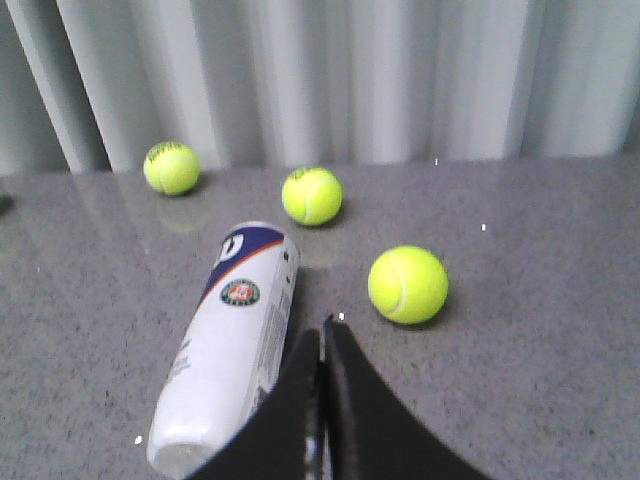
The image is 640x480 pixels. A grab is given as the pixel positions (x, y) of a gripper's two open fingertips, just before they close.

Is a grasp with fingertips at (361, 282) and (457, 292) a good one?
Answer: Yes

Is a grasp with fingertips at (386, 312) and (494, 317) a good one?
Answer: No

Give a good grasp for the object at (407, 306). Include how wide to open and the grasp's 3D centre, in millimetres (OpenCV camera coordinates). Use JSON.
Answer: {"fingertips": [[359, 279], [459, 297]], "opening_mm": 84, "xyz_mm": [77, 51, 417]}

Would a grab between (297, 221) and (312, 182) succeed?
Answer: Yes

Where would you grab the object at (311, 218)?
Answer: [[278, 194], [350, 196]]

